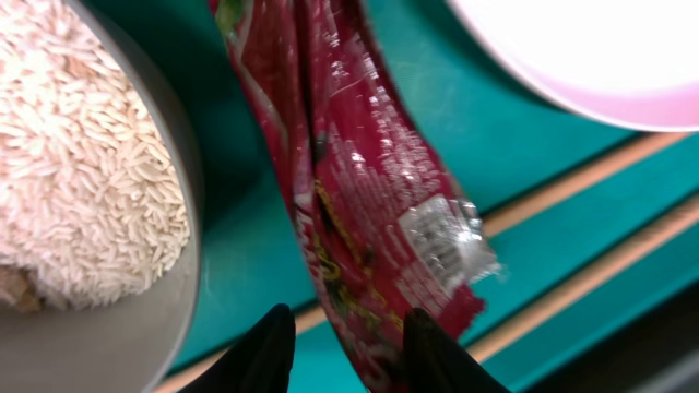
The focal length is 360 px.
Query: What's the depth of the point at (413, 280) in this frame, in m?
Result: About 0.102 m from the camera.
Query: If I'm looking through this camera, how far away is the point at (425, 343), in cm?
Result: Its depth is about 7.3 cm.
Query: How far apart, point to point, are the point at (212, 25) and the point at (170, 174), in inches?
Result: 1.7 in or so.
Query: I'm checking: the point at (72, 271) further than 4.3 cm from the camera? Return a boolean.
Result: True
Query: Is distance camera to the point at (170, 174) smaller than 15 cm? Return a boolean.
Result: True
